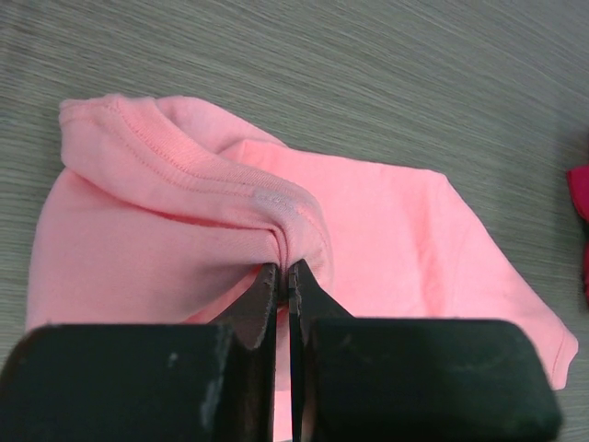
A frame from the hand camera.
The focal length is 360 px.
Which object, the spot at (263, 330) or the spot at (43, 244), has more distance to the camera?
spot at (43, 244)
Is the gap between the camera and the bunched collar located at (184, 175) smaller than 200mm? (Y/N)
Y.
Out of the spot at (411, 335) and the spot at (551, 108), which is closer in?
spot at (411, 335)
Tell me if the spot at (156, 85) is farther away than the spot at (7, 98). (Y/N)
Y.
Is the spot at (334, 190) more distant from the camera than 500mm? (Y/N)
N.
